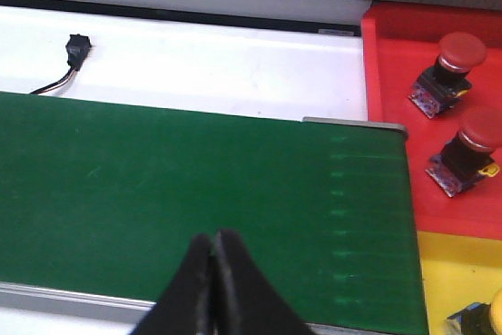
Q: Could you tell me how long the small black connector located at (79, 44) is in the real world (metres)? Return JSON.
A: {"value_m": 0.036}
